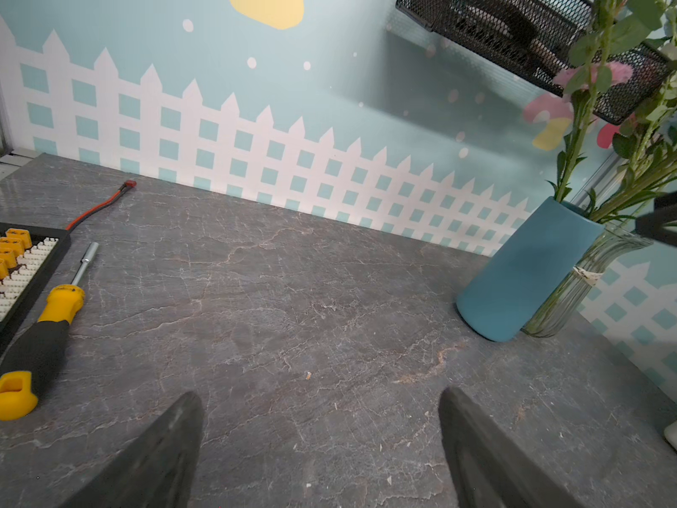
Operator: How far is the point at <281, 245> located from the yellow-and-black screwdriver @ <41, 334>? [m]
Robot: ~0.297m.
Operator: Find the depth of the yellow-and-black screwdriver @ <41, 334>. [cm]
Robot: ~20.6cm.
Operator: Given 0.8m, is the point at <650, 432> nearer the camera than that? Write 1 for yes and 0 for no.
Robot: 1
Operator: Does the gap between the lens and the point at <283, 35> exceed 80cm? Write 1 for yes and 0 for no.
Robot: 0
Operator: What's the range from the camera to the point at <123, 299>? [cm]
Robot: ~28.3cm.
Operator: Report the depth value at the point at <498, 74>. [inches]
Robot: ~21.9in.
